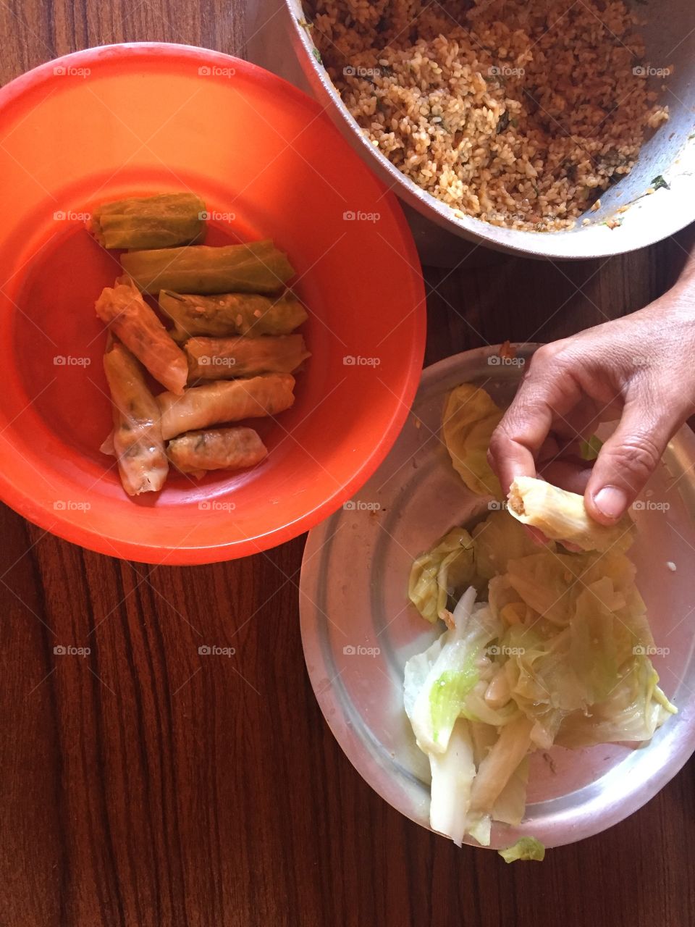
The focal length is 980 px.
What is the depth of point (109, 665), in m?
0.59
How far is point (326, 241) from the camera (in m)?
0.58
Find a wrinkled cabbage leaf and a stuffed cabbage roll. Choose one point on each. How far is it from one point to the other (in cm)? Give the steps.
Wrinkled cabbage leaf: at (472, 437), depth ~ 58.9 cm
Stuffed cabbage roll: at (211, 269), depth ~ 58.4 cm
Difference across the image ~ 18.4 cm
Depth difference = 58.9 - 58.4 = 0.5 cm
Total distance = sqrt(difference across the image**2 + depth difference**2) = sqrt(18.4**2 + 0.5**2) = 18.4 cm
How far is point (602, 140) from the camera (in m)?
0.56
